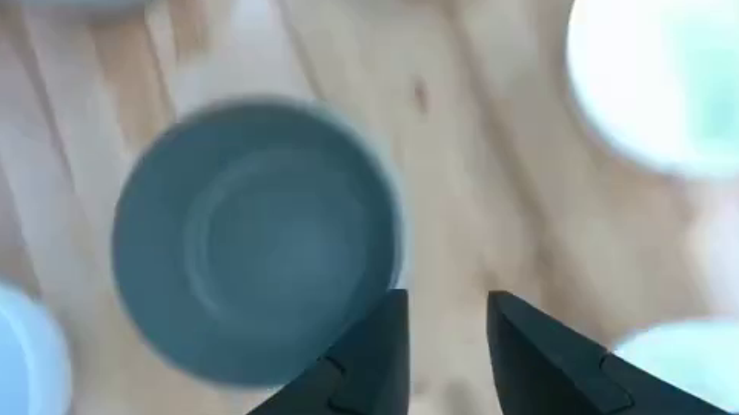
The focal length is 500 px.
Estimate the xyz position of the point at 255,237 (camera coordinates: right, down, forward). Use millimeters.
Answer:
(-76, 21, 348)

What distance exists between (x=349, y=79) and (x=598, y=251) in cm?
21.6

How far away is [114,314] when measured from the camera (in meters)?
0.365

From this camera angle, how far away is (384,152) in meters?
0.363

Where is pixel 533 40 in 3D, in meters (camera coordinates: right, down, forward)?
(0.120, -0.121, 0.360)

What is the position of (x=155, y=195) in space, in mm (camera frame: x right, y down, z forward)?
(-128, -6, 313)

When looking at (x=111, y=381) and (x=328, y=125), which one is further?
(x=111, y=381)

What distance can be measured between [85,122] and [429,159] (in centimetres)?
25.3

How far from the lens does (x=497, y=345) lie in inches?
3.78

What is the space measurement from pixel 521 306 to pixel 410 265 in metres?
0.258

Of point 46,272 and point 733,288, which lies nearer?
point 733,288

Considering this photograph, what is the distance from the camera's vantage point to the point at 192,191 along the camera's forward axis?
0.333m

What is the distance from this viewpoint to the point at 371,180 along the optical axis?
32.2cm

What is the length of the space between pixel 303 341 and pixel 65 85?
261mm

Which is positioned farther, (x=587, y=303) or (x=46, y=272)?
(x=46, y=272)

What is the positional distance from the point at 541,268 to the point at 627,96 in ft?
0.459

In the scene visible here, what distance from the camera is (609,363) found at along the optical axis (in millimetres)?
69

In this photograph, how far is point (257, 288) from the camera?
1.130 ft

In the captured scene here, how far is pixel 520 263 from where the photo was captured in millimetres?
343

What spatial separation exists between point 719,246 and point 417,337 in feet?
0.728

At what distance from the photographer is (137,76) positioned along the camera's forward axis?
38.6 centimetres
